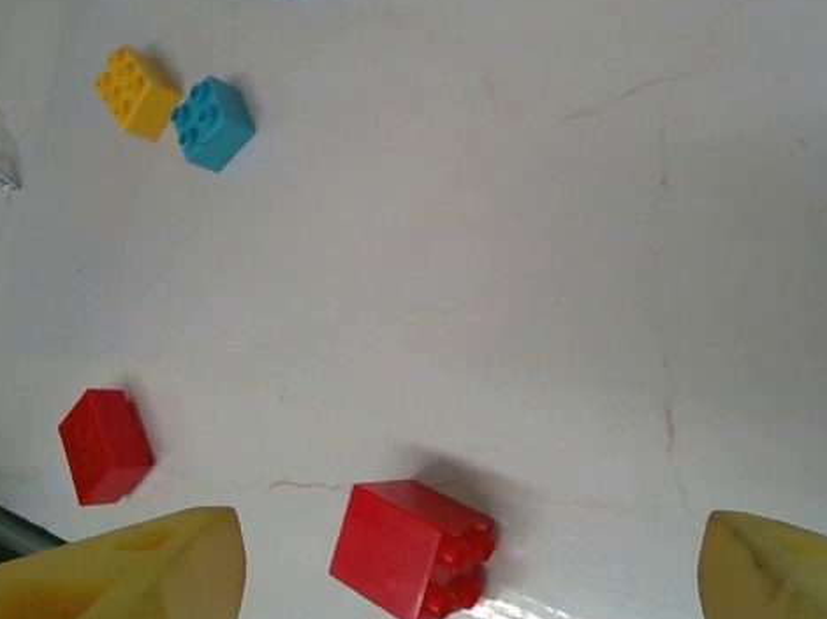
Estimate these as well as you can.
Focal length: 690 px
Query: If rows were numbered upward starting from the bottom edge, which of the yellow brick seen at (138,90) or the red brick seen at (416,547) would be in a lower-numbered row?
Result: the red brick
Query: Working leftmost-first in the camera view, which should be grasped before the other, the red brick seen at (416,547) or the small blue brick seen at (215,122)?
Result: the small blue brick
Query: Rebuilding this photo as paper cutout layers, should the yellow brick seen at (138,90) be placed behind the red brick seen at (416,547)?
Result: yes
Query: If the gripper ignored the item closer to the image's bottom edge, which of the red brick seen at (416,547) or the small blue brick seen at (215,122) would it pick?
Result: the small blue brick
Query: To protect a centred gripper from the yellow brick seen at (138,90), on which side should a bumper pad go, right or left?
Result: left
Query: If a caption for this image read 'the small blue brick seen at (215,122) is on the left, the red brick seen at (416,547) is on the right', would the caption contain an error?
Result: no
